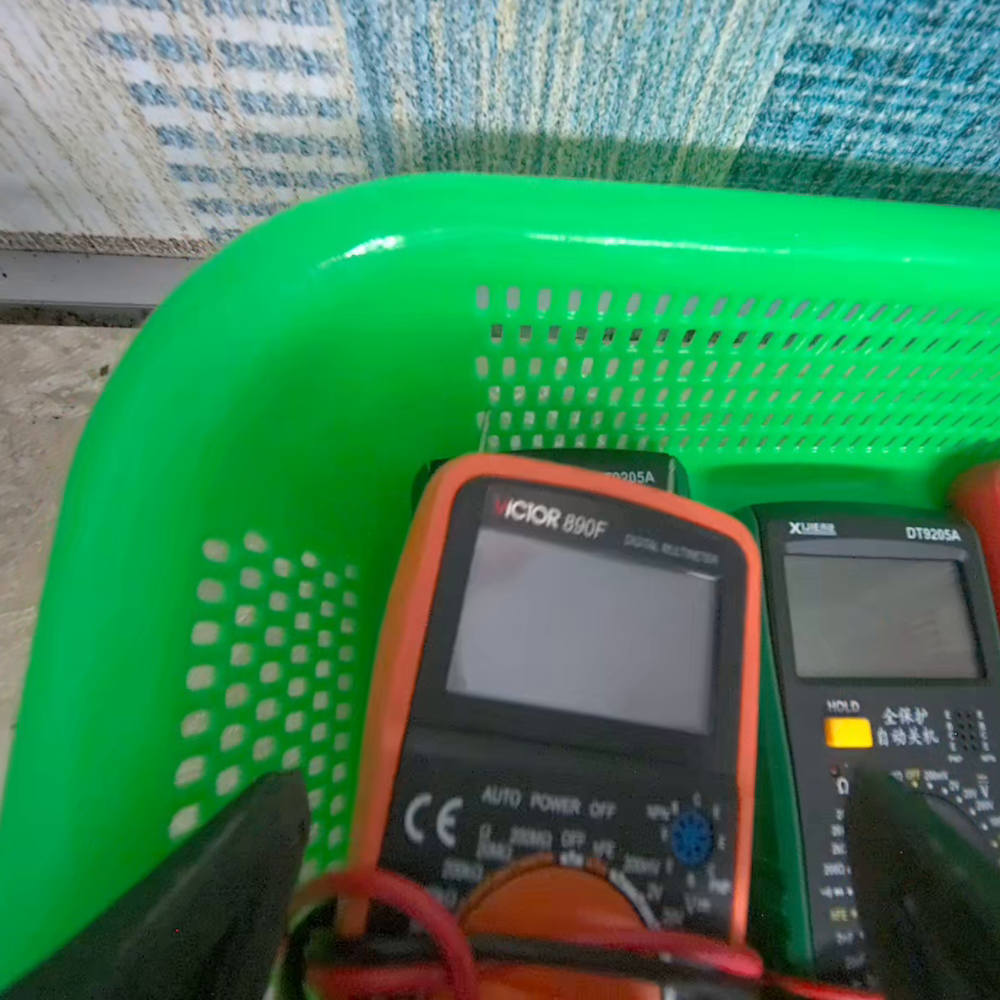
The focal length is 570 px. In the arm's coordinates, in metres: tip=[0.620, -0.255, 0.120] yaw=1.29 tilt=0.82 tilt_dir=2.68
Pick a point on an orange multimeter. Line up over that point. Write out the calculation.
Orange multimeter: at (567, 671)
Spot straight below the gripper: (578, 794)
Error right in the picture ≈ -0.002 m
Error up in the picture ≈ 0.020 m
Picture right, in the arm's axes = (cos(yaw), sin(yaw)) = (cos(1.29), sin(1.29)) = (0.277, 0.961)
Picture up, in the arm's axes = (-sin(yaw), cos(yaw)) = (-0.961, 0.277)
Move = error right × picture right + error up × picture up = -0.002 × (0.277, 0.961) + 0.020 × (-0.961, 0.277) = (-0.020, 0.004) m
New position = tip + move = (0.620, -0.255) + (-0.020, 0.004) = (0.600, -0.251) m
Distance to move = √((-0.020)² + 0.004²) = 0.02040 m
Lined up to begin with (within 0.02 m)? 0.02040 ≥ 0.02, so no
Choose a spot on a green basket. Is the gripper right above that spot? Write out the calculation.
Green basket: at (584, 233)
Spot straight below the gripper: (578, 794)
Error right in the picture ≈ -0.001 m
Error up in the picture ≈ 0.102 m
Picture right, in the arm's axes = (cos(yaw), sin(yaw)) = (cos(1.29), sin(1.29)) = (0.277, 0.961)
Picture up, in the arm's axes = (-sin(yaw), cos(yaw)) = (-0.961, 0.277)
Move = error right × picture right + error up × picture up = -0.001 × (0.277, 0.961) + 0.102 × (-0.961, 0.277) = (-0.098, 0.027) m
New position = tip + move = (0.620, -0.255) + (-0.098, 0.027) = (0.522, -0.228) m
Distance to move = √((-0.098)² + 0.027²) = 0.102 m
Lined up (within 0.02 m)? 0.102 ≥ 0.02, so no
